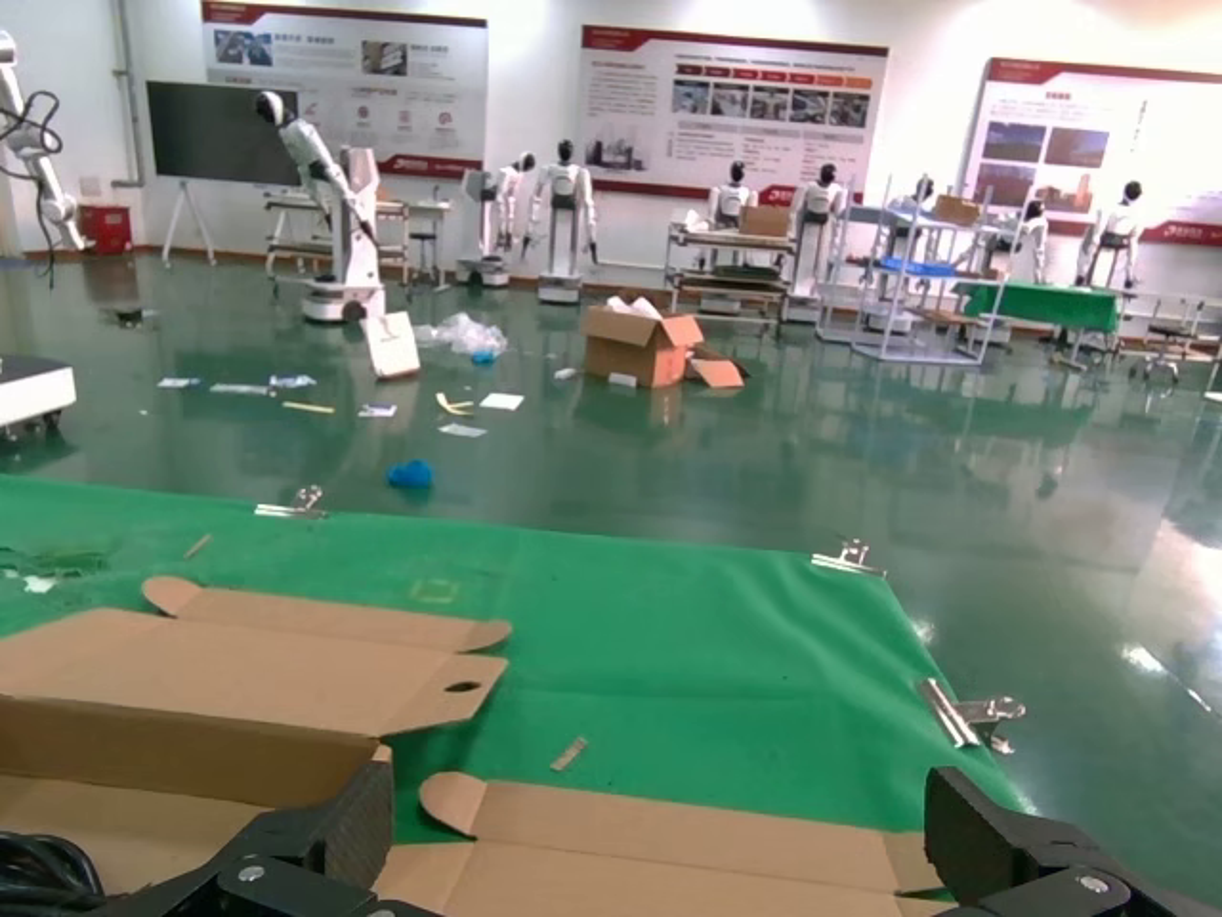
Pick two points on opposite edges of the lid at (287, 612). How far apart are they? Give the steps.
Actual size ≈ 29.8 cm
Edge pixels: (144, 594), (500, 641)
Size in the image = sqrt((500 - 144)^2 + (641 - 594)^2) = 359 px
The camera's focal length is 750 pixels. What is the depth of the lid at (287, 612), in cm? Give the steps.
Depth = focal length * actual size / size in the image = 750 * 29.8 / 359 = 62.3 cm
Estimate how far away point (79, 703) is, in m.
0.418
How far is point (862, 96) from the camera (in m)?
5.778
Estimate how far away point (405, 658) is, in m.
0.542
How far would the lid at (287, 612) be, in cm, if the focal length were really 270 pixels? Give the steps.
Depth = focal length * actual size / size in the image = 270 * 29.8 / 359 = 22.4 cm
